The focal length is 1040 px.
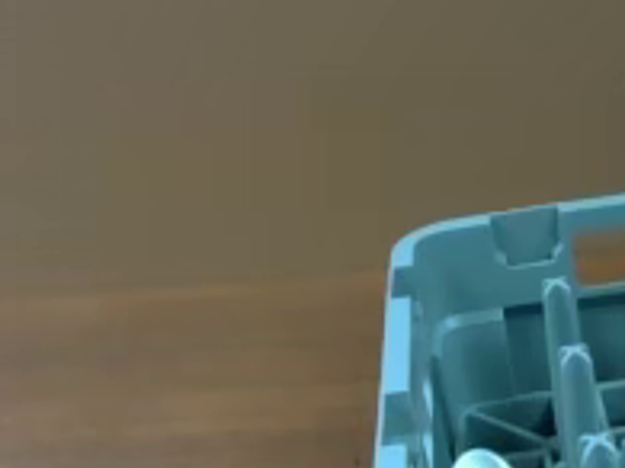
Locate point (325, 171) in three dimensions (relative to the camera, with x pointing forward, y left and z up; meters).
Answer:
(0.641, -0.010, 0.037)

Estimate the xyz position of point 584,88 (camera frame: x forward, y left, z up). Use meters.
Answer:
(0.583, -0.157, 0.084)

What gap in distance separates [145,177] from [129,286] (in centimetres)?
7.8

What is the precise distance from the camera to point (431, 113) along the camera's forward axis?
0.611m

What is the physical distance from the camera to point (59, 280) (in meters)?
0.716

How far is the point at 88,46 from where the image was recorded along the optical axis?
64.9 centimetres

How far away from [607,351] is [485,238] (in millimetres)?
77

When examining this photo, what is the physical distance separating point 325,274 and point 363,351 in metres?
0.114

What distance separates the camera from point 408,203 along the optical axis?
63.6 cm

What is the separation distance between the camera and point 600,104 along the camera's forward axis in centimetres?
58.3

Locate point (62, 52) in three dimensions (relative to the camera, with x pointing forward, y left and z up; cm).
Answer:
(65.4, 14.3, 10.6)

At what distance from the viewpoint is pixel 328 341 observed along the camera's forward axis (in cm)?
58.1

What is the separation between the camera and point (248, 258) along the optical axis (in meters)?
0.677

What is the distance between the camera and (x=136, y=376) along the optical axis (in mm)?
589

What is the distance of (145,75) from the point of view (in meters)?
0.646

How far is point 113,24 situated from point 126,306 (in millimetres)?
173

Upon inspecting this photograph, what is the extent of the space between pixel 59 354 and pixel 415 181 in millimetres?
231
